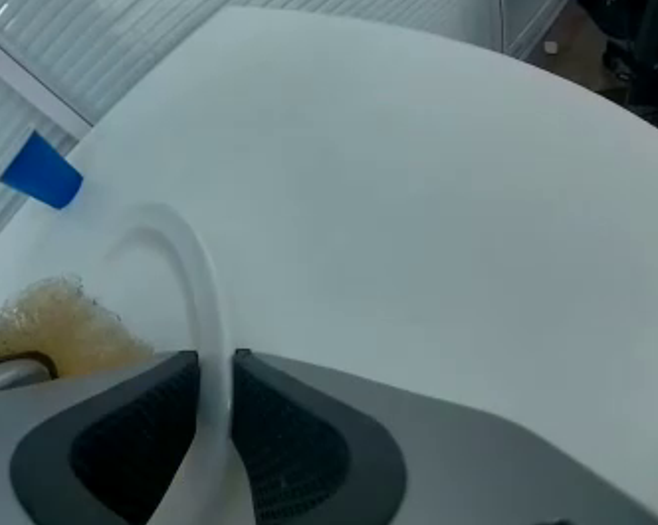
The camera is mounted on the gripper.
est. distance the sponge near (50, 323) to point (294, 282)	9.4 cm
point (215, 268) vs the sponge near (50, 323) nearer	the sponge near (50, 323)
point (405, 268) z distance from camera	11.2 cm
